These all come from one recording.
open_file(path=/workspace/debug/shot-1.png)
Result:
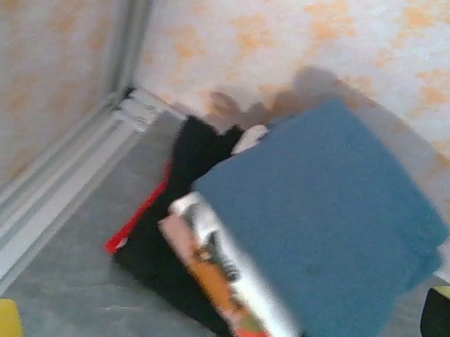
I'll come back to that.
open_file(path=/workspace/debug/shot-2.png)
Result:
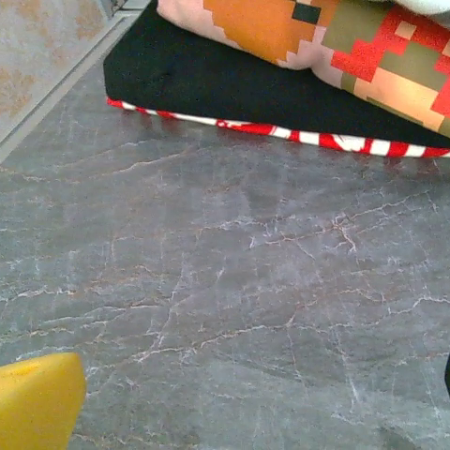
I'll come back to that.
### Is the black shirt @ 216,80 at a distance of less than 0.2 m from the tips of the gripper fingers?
Yes

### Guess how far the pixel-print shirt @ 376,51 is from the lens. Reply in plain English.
The picture puts the pixel-print shirt @ 376,51 at a depth of 0.155 m.

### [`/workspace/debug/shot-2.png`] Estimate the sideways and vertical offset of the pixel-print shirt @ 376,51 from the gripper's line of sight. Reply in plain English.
Before approaching the pixel-print shirt @ 376,51, the arm must first move 0.047 m right and 0.071 m up.

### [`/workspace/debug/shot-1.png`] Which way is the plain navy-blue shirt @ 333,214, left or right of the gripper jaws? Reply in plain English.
The side of the gripper that the plain navy-blue shirt @ 333,214 is on is the right.

